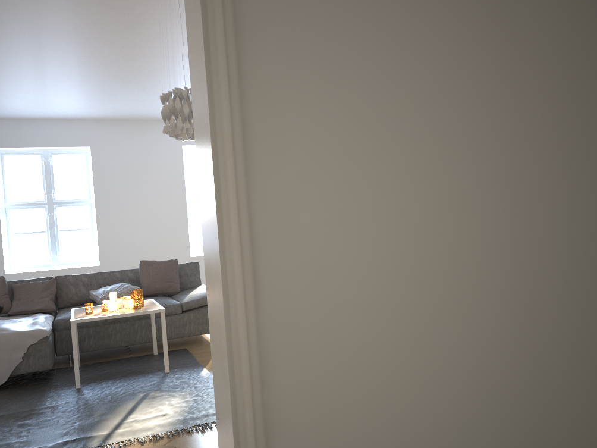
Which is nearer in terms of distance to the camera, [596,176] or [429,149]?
[429,149]

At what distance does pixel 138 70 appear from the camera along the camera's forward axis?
5488mm

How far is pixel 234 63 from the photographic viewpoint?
3.35 ft

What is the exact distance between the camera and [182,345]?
16.5ft

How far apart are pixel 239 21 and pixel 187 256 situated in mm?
7269

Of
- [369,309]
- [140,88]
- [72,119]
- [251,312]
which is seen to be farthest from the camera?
[72,119]

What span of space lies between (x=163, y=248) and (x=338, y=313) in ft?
23.5

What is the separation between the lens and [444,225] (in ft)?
4.01

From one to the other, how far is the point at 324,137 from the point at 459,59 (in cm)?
41

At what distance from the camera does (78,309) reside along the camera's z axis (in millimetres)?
4456

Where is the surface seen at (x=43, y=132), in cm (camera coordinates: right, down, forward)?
(-355, -126, 736)

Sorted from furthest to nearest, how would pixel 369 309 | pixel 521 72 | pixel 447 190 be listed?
pixel 521 72 → pixel 447 190 → pixel 369 309

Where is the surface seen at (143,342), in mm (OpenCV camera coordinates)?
(-1423, 1083, 4816)

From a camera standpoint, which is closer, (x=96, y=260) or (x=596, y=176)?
(x=596, y=176)

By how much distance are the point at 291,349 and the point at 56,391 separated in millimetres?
3390

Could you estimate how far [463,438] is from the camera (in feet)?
4.03

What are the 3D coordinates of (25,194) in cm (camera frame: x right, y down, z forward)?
(-387, -41, 748)

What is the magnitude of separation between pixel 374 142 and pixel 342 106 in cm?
10

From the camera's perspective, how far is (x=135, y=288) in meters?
5.15

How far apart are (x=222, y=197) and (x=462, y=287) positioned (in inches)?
23.9

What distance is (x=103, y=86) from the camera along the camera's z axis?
5.98 metres

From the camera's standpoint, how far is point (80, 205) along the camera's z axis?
25.4 feet
